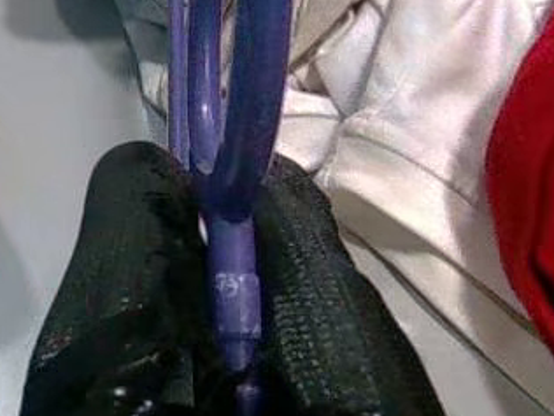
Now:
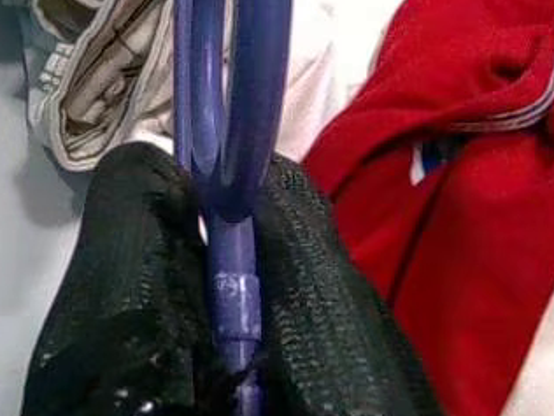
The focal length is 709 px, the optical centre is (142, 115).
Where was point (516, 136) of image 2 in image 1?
out of view
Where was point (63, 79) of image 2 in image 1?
hidden
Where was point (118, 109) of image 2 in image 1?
hidden
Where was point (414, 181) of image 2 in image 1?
out of view
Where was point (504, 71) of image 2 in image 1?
out of view
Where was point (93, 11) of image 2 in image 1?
out of view
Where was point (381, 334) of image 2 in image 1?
on the gripper
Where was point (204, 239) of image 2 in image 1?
on the gripper
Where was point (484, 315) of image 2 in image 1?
out of view
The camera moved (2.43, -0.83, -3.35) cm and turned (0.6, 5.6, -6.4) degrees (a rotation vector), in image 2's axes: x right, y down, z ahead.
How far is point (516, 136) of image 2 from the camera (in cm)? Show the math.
Same point in image 1: out of view, so can't triangulate
Depth ~ 22.0 cm
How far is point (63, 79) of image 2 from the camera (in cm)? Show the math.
Same point in image 1: hidden, so can't triangulate
Depth ~ 21.8 cm
